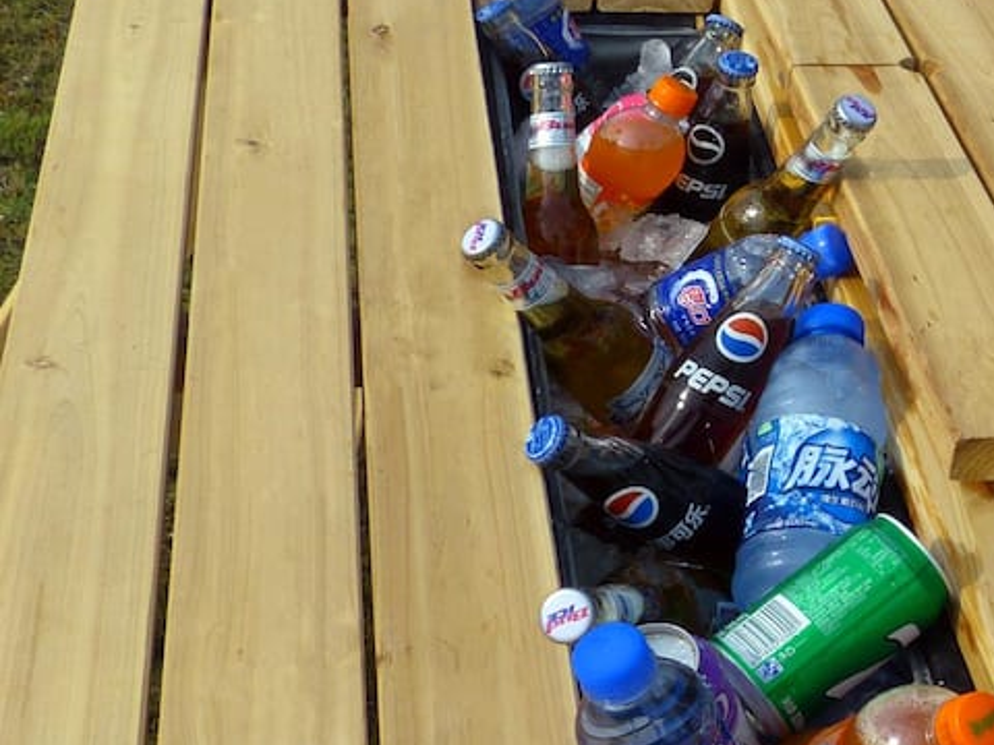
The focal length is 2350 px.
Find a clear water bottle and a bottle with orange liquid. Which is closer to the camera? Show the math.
Clear water bottle: at (810, 450), depth ≈ 160.0 cm
Bottle with orange liquid: at (922, 735), depth ≈ 144.5 cm
Compare the depths: 144.5 < 160.0
Answer: bottle with orange liquid
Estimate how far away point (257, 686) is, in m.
1.437
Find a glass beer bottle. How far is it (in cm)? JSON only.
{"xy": [572, 328], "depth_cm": 171.9}
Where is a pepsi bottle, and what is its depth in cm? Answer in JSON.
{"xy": [729, 361], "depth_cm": 168.6}
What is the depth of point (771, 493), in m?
1.605
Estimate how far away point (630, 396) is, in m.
1.712
